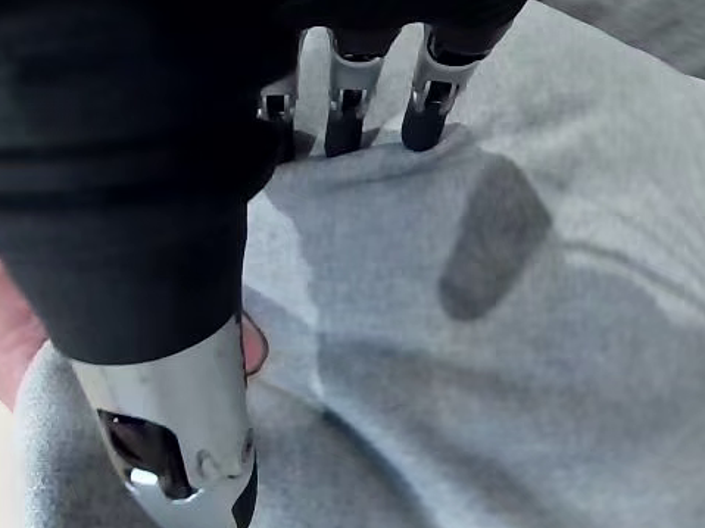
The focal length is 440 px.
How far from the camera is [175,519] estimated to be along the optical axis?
0.08m

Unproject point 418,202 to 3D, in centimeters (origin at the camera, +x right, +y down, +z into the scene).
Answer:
(2.4, -2.3, 17.1)

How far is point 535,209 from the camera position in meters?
0.18

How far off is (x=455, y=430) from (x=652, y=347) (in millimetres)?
75

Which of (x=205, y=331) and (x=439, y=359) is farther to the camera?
(x=439, y=359)

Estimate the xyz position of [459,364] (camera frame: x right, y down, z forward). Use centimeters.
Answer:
(3.8, 3.6, 16.6)

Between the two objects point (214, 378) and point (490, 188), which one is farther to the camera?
point (490, 188)

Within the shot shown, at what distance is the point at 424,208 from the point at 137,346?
127 millimetres

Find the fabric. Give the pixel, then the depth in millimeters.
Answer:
(542,330), 170 millimeters

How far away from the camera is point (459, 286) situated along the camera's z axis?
0.556 ft

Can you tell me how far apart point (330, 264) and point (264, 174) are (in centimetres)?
9.6

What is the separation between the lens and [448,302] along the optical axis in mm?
167

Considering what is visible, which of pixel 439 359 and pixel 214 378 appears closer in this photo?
pixel 214 378

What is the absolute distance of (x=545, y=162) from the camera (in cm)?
18.6

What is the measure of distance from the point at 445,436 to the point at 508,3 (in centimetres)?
13.2

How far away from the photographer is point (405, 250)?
16.7 cm

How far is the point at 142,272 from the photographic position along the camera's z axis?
2.33 inches

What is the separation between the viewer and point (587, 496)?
160mm
